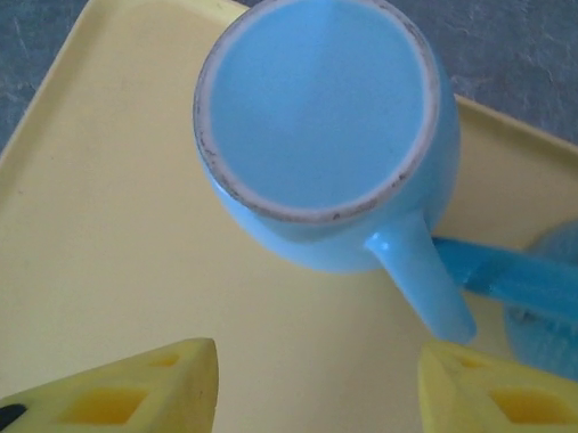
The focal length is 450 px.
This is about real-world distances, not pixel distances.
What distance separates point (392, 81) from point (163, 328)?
162 millimetres

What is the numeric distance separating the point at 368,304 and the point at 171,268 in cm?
9.3

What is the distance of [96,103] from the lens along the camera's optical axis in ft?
0.763

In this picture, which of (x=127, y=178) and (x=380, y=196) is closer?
(x=380, y=196)

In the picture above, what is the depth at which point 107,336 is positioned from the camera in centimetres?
21.7

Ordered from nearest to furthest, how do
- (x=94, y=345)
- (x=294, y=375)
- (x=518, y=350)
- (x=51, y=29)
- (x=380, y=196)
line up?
(x=380, y=196)
(x=518, y=350)
(x=294, y=375)
(x=94, y=345)
(x=51, y=29)

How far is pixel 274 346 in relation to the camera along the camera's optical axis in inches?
7.85

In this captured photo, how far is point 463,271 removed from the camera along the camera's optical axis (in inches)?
5.01

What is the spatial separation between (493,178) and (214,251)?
0.422ft

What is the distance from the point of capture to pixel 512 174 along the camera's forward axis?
0.185m

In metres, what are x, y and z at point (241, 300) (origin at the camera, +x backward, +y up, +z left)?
(-0.205, -0.038, 0.021)

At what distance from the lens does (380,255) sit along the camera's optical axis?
0.108m

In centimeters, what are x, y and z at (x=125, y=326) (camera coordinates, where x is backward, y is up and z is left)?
(-21.5, -5.1, 7.6)

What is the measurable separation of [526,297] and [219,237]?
0.442ft

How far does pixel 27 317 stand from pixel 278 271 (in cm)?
12.7

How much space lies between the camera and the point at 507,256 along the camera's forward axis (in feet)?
0.405

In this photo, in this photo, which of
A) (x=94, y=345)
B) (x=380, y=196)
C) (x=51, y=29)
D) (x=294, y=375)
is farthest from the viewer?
(x=51, y=29)

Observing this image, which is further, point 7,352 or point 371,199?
point 7,352

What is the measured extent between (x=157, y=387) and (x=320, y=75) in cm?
7.1

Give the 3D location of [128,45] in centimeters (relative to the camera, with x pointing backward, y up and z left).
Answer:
(-23.2, 8.9, 8.4)

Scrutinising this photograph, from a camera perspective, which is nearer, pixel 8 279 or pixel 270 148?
pixel 270 148

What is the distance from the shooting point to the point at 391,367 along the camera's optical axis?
188mm

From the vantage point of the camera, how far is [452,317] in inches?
4.99
